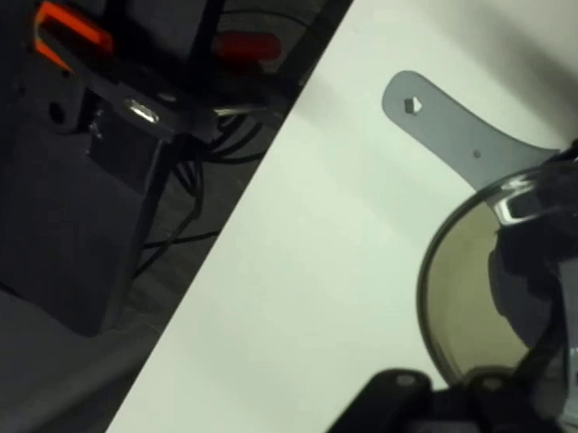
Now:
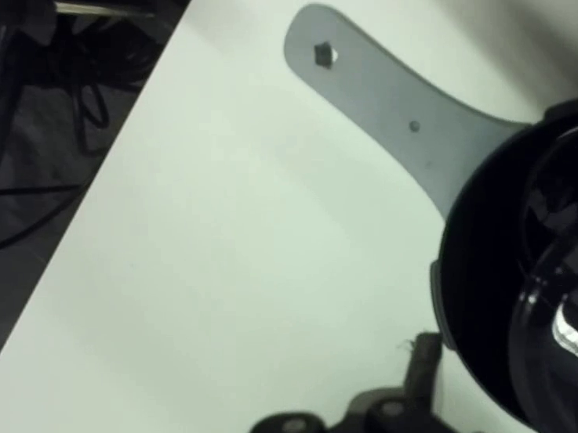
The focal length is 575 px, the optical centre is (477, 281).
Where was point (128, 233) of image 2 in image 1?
[246, 281]
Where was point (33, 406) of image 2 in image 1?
out of view
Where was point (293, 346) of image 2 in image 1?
[387, 361]
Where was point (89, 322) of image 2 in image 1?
[211, 357]
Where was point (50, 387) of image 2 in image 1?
[175, 417]
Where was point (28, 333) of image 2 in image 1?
[157, 373]
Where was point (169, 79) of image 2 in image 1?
[281, 155]
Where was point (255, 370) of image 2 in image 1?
[355, 385]
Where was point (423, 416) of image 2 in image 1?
on the gripper
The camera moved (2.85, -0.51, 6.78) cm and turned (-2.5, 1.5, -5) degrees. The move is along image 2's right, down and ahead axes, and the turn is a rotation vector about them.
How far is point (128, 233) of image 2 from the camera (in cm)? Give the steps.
In image 1: (246, 281)
Lens distortion: small
With the camera's turn undone = (246, 281) rotated by (2.5, -1.5, 5) degrees = (230, 235)
Shift in x = 230 - 128 = 102 px
Pixels from centre = 230 - 477 = -247 px
Depth = (focal length · move right - pixels from centre · move ahead) / shift = (575 · 2.85 - (-247) · 6.78) / 102 = (1638.75 - (-1674.66)) / 102 = 3313.41 / 102 = 32.5 cm
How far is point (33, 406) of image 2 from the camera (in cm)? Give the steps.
In image 1: out of view, so can't triangulate
Estimated depth ≈ 40.7 cm
